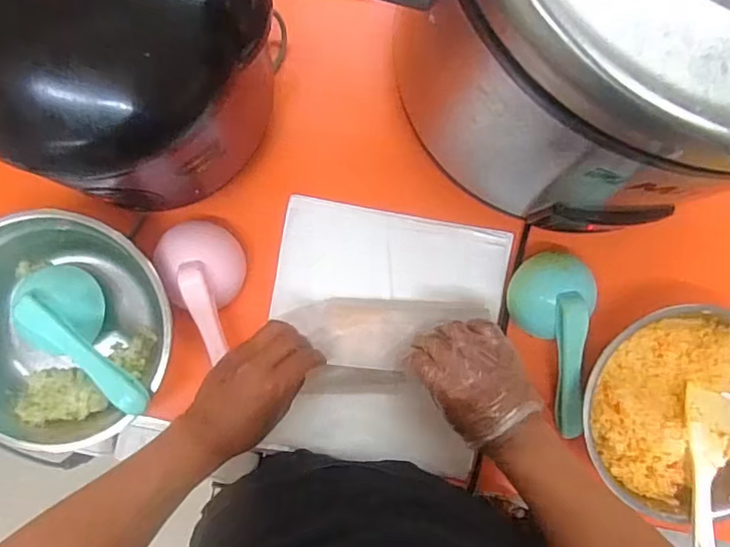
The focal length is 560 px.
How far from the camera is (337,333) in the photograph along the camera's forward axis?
0.584 metres

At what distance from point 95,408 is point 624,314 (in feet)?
2.064

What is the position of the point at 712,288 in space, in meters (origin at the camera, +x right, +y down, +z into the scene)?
(0.404, 0.018, 0.660)

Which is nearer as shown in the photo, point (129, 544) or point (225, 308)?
point (129, 544)

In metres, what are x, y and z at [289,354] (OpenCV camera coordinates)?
(-0.070, 0.075, 0.516)

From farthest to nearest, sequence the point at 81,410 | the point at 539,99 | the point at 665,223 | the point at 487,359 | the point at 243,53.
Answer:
the point at 665,223
the point at 81,410
the point at 487,359
the point at 243,53
the point at 539,99

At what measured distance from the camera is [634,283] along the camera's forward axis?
27.34 inches

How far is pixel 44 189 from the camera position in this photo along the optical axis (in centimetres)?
69.4

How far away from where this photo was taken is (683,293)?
0.675 metres

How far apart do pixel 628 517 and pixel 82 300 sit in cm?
54.7

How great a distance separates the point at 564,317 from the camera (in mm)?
583

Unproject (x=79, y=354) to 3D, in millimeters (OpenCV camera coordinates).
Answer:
(-279, 79, 540)

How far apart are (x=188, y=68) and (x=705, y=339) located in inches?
22.54

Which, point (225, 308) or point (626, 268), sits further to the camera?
point (626, 268)

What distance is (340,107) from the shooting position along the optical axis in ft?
2.201

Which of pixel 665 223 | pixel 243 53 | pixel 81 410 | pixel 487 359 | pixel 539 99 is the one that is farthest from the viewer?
pixel 665 223

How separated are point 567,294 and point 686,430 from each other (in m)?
0.201

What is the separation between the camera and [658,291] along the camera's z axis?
686 millimetres

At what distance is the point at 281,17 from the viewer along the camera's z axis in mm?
623

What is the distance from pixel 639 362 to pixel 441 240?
0.259 meters

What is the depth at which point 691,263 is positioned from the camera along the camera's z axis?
2.182 feet

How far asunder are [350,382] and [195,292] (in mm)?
190

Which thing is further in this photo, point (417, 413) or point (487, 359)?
point (417, 413)
